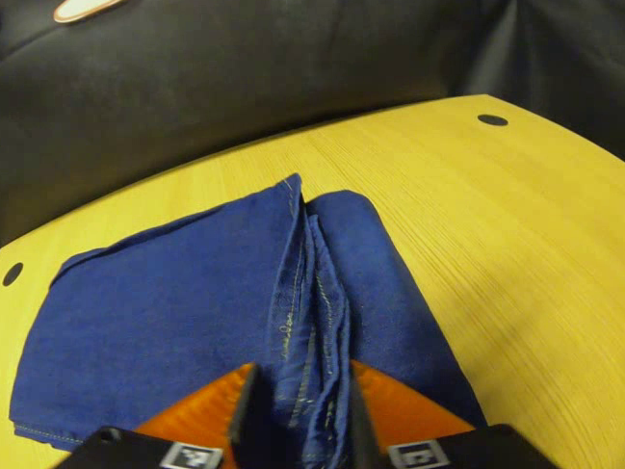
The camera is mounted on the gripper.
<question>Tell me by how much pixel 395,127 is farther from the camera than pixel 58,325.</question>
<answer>Estimated 21.1 centimetres.</answer>
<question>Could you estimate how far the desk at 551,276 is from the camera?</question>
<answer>About 17.1 centimetres.</answer>
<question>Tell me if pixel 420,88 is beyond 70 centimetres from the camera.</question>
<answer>nope</answer>
